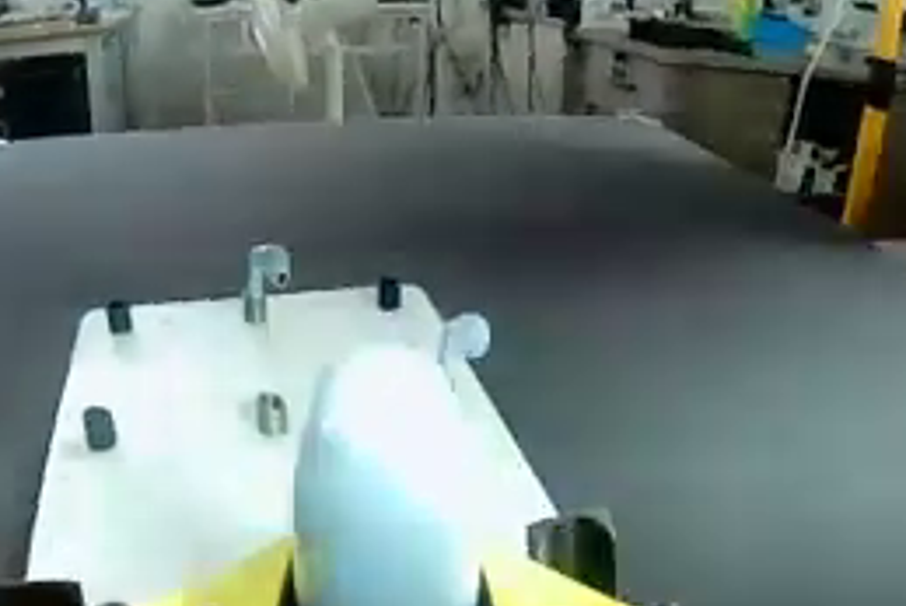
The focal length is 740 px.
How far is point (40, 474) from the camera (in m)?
0.228
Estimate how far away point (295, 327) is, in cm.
31.4
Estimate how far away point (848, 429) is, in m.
0.251
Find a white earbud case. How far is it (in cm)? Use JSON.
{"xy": [390, 467], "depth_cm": 8.6}
